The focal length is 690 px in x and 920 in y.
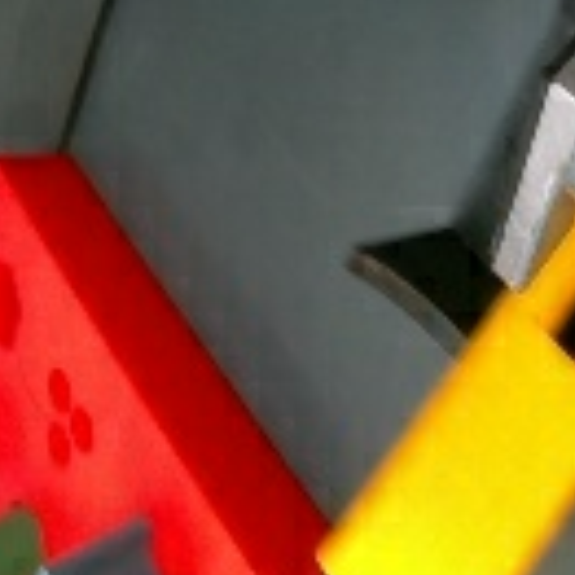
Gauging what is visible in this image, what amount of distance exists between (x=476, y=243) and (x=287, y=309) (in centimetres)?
9.7

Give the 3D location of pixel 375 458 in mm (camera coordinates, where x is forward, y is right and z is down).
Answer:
(294, 37, 54)

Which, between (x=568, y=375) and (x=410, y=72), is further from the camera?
(x=410, y=72)

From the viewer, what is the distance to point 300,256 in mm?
308

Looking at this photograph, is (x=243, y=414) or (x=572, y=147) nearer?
(x=572, y=147)

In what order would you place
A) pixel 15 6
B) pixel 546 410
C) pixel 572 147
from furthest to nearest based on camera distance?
pixel 15 6 > pixel 546 410 > pixel 572 147

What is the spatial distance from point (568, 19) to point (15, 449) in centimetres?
30.6

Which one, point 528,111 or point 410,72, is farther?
point 410,72

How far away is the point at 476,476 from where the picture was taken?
17.8 centimetres

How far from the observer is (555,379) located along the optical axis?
180 mm

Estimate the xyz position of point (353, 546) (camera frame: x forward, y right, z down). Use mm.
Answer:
(181, 17, 50)

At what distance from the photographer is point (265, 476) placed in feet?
1.025

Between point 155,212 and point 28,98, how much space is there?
9.2 cm

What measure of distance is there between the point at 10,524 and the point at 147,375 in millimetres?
102

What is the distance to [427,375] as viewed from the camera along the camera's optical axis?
0.276 meters

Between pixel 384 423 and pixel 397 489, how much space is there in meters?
0.109

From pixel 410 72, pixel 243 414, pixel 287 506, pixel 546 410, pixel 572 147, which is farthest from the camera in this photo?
pixel 243 414

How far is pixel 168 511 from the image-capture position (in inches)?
11.81

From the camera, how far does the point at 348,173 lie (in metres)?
0.289

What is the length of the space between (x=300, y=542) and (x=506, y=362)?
0.462ft

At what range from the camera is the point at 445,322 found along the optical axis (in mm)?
204

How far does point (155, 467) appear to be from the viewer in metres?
0.302

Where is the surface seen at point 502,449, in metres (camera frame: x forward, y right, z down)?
(0.178, 0.056, 0.031)
